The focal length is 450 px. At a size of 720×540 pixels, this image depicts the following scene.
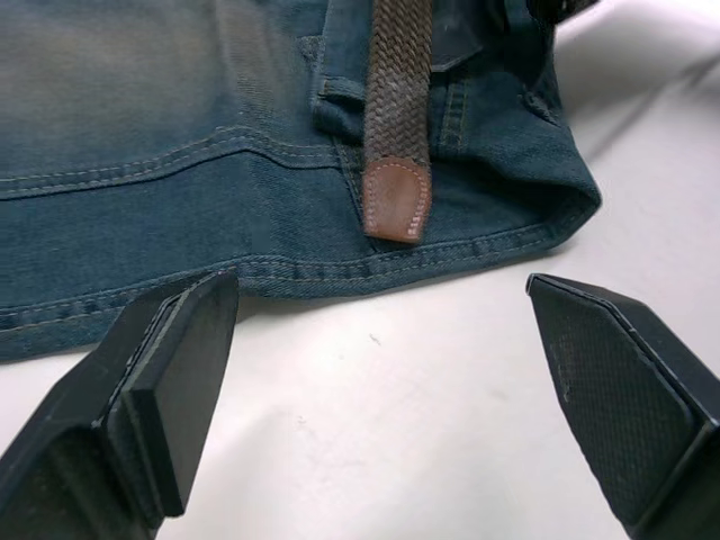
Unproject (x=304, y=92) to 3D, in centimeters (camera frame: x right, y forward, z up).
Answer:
(-2.8, 22.9, 9.1)

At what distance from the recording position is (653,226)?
22.7cm

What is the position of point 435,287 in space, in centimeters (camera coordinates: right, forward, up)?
(3.4, 19.7, -0.8)

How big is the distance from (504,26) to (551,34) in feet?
0.081

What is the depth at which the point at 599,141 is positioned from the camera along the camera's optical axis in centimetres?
25.2

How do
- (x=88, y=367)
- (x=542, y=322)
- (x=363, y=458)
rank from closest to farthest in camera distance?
(x=88, y=367), (x=542, y=322), (x=363, y=458)

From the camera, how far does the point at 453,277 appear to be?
0.200m

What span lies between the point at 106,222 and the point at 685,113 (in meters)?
0.331

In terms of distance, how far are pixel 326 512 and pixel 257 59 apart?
221mm

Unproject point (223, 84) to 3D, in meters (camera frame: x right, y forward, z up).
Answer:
(-0.070, 0.229, 0.096)

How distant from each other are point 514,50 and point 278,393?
19.8 centimetres

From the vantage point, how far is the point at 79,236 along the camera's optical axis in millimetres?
182

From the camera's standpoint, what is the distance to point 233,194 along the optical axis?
19.3 cm

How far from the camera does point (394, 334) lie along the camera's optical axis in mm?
185

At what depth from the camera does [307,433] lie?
0.528 ft

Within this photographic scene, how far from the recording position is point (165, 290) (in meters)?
0.078

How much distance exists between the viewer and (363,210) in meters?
0.186

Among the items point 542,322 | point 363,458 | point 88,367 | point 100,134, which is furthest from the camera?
point 100,134

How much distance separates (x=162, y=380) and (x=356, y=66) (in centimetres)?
20.2

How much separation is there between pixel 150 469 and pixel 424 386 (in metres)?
0.126

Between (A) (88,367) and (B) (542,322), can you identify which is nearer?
(A) (88,367)

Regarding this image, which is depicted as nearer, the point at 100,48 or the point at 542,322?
the point at 542,322

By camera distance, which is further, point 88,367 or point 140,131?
point 140,131
